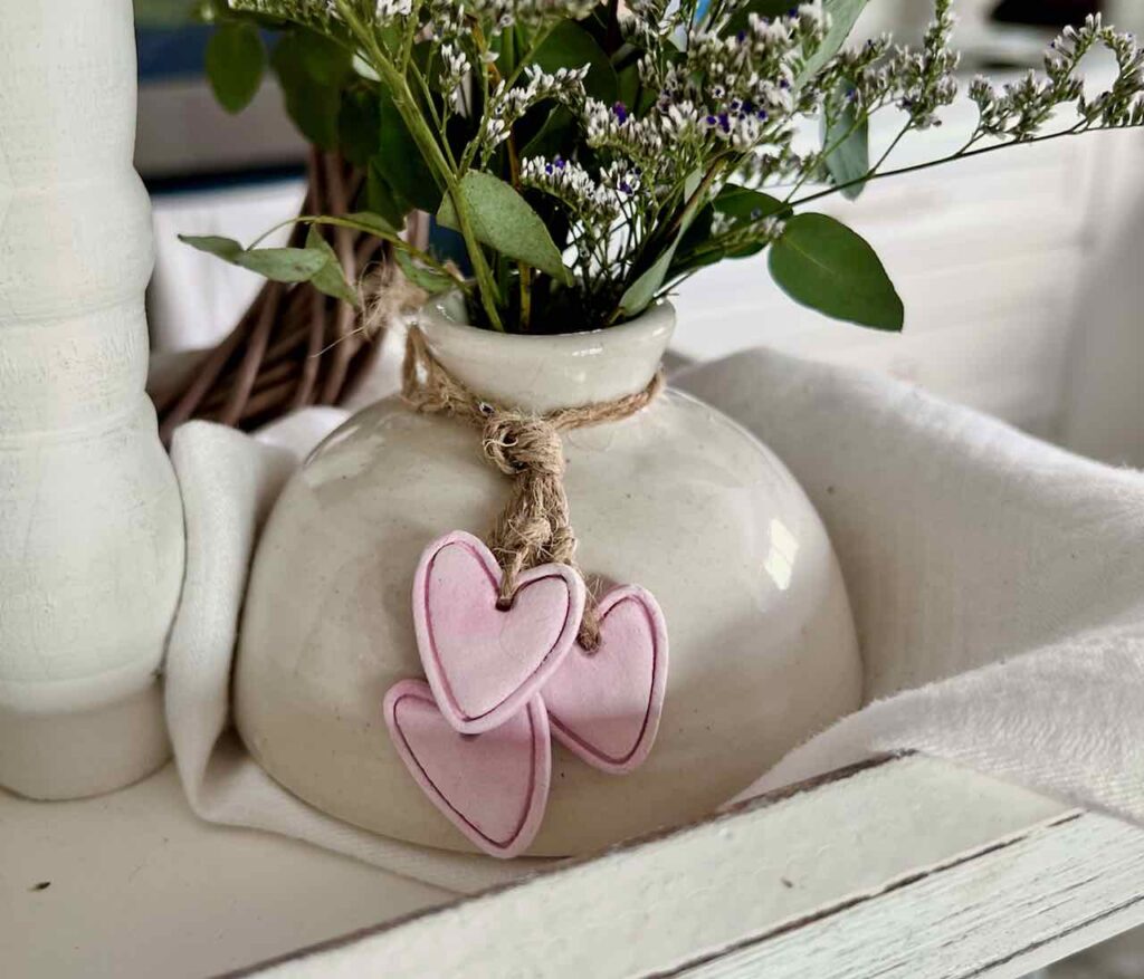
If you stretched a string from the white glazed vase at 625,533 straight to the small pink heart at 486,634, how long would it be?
0.031 m
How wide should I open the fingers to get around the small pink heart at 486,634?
0.032 m
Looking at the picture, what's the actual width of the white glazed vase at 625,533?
0.106 m
